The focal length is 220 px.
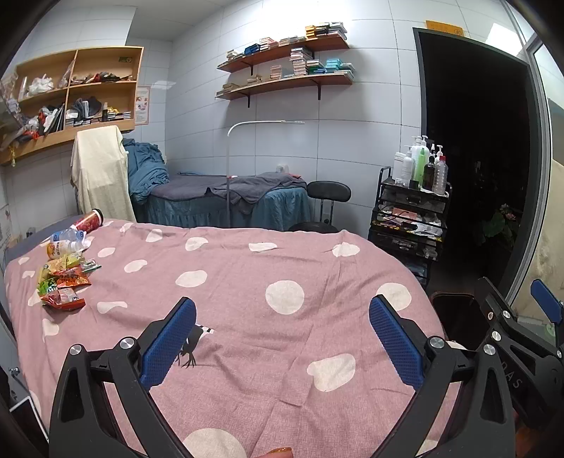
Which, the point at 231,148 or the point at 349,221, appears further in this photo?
the point at 231,148

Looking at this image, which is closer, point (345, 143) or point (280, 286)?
point (280, 286)

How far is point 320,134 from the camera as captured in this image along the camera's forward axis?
4.719 ft

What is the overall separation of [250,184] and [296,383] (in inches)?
43.28

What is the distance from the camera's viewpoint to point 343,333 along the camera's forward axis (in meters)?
0.31

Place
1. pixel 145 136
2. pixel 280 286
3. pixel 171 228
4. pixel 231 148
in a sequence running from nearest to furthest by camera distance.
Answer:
pixel 280 286 → pixel 171 228 → pixel 231 148 → pixel 145 136

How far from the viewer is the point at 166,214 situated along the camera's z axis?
151.0 centimetres

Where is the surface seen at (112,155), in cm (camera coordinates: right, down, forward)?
(-126.9, -60.6, 115.6)

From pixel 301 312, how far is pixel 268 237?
26.9cm

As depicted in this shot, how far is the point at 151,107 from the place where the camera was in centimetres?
221.9

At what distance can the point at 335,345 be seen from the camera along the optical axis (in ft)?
0.96

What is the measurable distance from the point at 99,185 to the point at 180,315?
1667 millimetres

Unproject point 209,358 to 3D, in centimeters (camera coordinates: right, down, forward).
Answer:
(-8.9, 14.8, 22.2)

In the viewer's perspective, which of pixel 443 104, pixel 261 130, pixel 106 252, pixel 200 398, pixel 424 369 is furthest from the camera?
pixel 261 130

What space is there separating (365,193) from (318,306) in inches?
48.68

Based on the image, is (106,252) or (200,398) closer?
(200,398)

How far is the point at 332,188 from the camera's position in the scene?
1419mm

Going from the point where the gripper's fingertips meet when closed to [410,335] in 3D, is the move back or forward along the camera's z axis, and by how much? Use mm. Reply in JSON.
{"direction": "back", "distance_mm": 59}

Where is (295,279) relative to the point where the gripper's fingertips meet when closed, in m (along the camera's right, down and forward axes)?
(0.023, 0.045, 0.269)

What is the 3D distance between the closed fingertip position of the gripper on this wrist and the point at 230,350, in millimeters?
159

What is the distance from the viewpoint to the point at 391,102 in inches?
42.71

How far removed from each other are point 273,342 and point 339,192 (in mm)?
1254

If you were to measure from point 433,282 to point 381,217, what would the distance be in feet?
4.39

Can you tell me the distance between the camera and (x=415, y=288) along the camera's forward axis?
34.8 cm

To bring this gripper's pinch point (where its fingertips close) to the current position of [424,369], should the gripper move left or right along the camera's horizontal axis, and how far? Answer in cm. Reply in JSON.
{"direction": "right", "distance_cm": 5.3}

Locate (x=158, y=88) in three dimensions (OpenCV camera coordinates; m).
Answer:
(-1.788, -2.124, 2.179)

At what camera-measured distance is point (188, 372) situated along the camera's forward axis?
0.20 m
